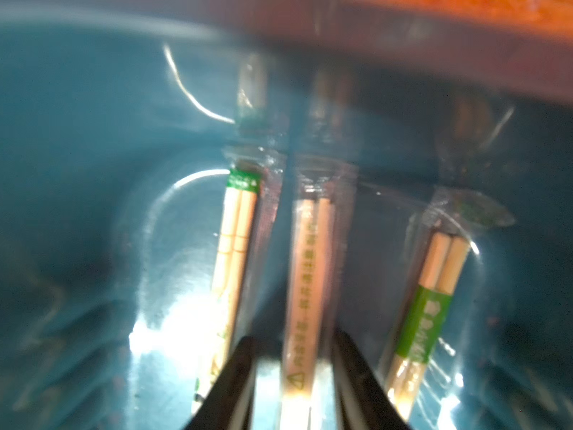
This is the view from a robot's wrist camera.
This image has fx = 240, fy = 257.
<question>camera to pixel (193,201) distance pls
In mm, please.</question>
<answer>Approximately 89 mm.</answer>
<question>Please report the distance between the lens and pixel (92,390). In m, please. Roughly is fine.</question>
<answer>Pixel (92,390) sits about 0.09 m away.</answer>
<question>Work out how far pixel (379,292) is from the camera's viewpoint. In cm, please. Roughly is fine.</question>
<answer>Roughly 9 cm from the viewpoint.</answer>
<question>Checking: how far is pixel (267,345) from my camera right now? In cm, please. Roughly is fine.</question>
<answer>About 10 cm.</answer>
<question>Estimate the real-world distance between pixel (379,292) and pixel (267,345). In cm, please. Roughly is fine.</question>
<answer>About 5 cm apart.</answer>
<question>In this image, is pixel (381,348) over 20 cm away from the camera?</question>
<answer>no</answer>
